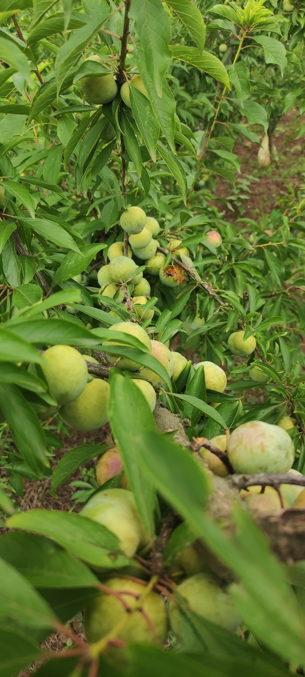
the twig at (213, 450) or the yellow-green plum at (119, 612) nearer to camera Answer: yellow-green plum
How long is the green leaf at (129, 441) in actual size? (Unit: inches) Answer: 3.6
0.62 inches wide hole, the yellow-green plum at (119, 612) pass or not Answer: no
what is distance between the twig at (213, 450) and the green leaf at (129, 441)
(Unit: inches) Answer: 2.2
